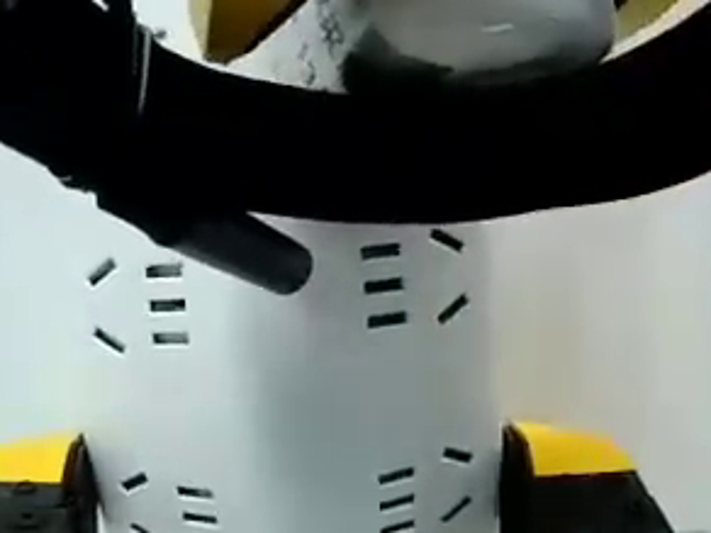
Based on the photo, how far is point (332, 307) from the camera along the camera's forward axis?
0.316 feet

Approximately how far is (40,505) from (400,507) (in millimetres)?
71

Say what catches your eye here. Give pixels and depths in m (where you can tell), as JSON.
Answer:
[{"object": "white power strip", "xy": [290, 412], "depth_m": 0.096}, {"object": "cable", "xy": [215, 147]}]

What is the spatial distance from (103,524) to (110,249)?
63mm

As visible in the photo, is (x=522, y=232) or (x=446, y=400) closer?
(x=446, y=400)

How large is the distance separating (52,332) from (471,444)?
0.320 feet

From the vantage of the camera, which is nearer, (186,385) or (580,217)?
(186,385)

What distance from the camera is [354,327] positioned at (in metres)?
0.098

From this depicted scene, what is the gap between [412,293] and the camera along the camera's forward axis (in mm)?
100

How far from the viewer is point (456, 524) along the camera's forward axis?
0.340 feet

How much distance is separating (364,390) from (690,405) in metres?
0.124

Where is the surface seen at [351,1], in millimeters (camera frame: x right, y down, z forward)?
(0, -29, 52)

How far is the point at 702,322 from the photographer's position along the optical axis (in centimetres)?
14.3

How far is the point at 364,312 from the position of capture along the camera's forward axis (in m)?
0.098

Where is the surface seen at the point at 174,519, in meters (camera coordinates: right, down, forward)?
(-0.036, 0.055, 0.096)

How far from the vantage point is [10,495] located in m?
0.072

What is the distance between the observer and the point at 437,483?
10.3 cm
